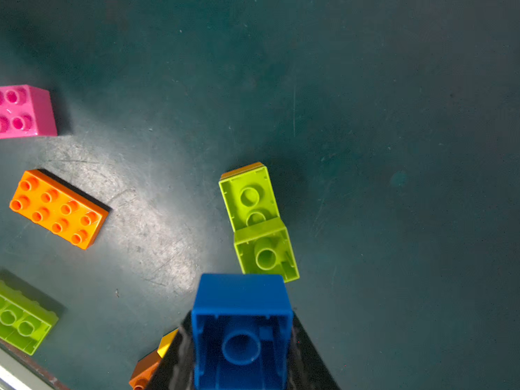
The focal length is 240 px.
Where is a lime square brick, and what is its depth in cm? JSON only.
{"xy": [262, 245], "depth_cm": 14.8}
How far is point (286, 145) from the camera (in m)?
0.19
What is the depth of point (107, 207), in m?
0.20
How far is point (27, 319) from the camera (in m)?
0.20
